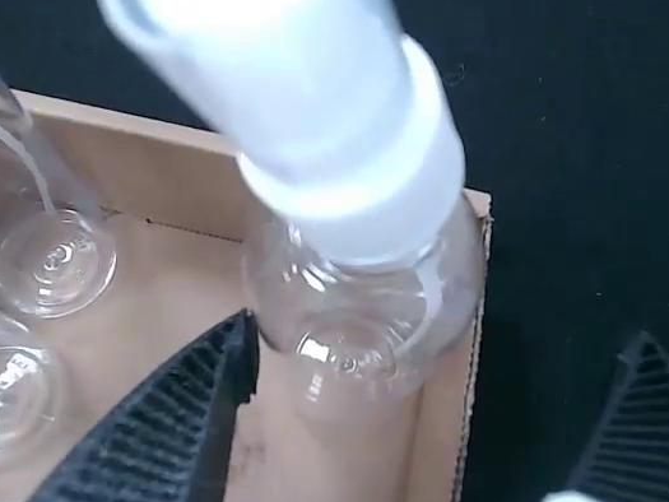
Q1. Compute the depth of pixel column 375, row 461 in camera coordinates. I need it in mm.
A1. Around 160 millimeters

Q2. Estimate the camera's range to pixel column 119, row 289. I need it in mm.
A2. Around 178 millimeters

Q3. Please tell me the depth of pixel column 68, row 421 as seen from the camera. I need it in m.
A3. Around 0.162 meters

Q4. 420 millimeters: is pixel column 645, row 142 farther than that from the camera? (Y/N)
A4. N

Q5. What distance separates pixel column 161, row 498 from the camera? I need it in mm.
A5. Around 81 millimeters

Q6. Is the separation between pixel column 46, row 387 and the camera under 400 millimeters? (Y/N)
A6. Y

